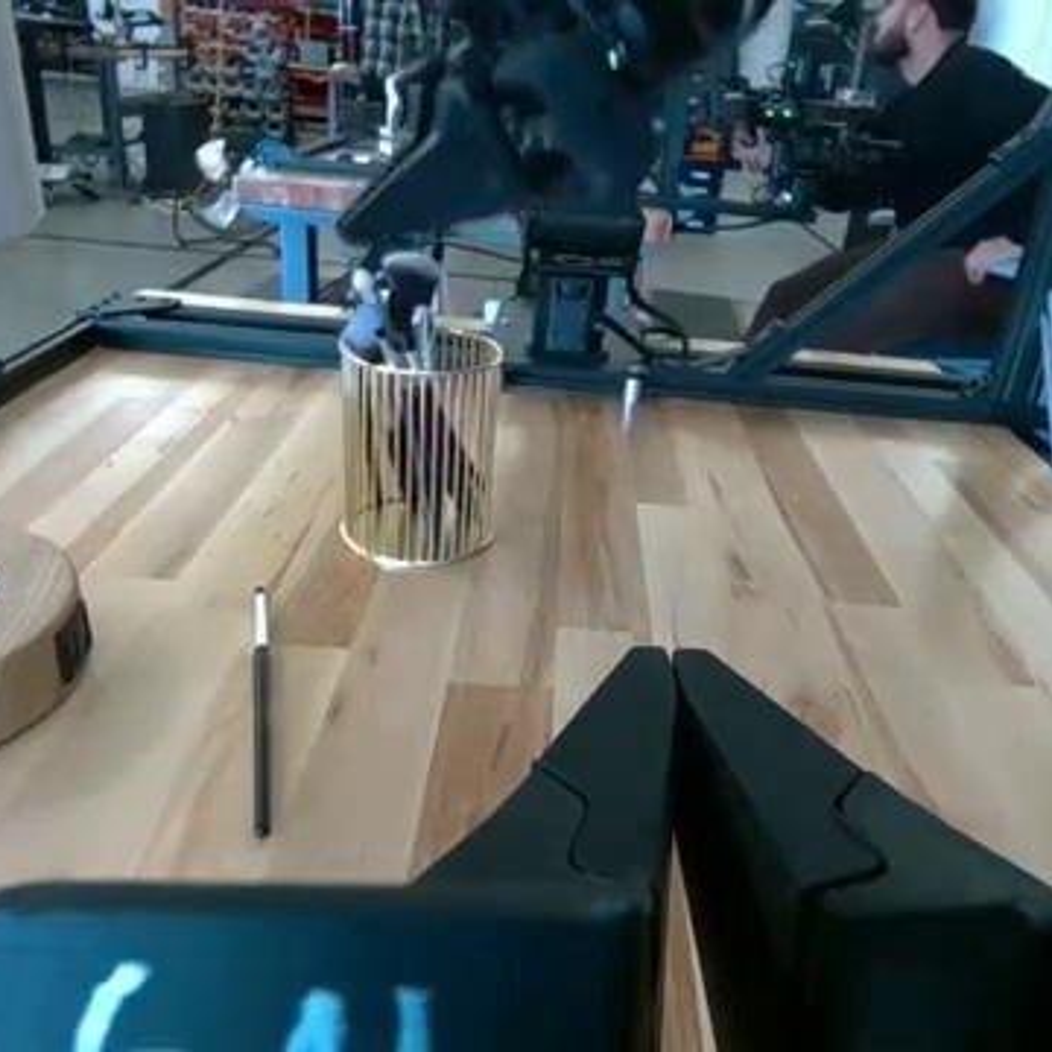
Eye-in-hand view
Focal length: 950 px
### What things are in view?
In view are a gold wire holder with brushes in it, a thin dark stick with a silver end, a round wooden object, black gripper fingers, a wooden table and a seated person in the background.

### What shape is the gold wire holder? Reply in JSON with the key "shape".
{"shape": "cylinder"}

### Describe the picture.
A black gripper points over a wooden tabletop in a workshop, with a few items on the table and a man sitting beyond it.

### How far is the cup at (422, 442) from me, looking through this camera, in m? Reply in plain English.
Depth: 0.446 meters.

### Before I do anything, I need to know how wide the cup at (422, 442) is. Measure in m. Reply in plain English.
roughly 0.072 meters

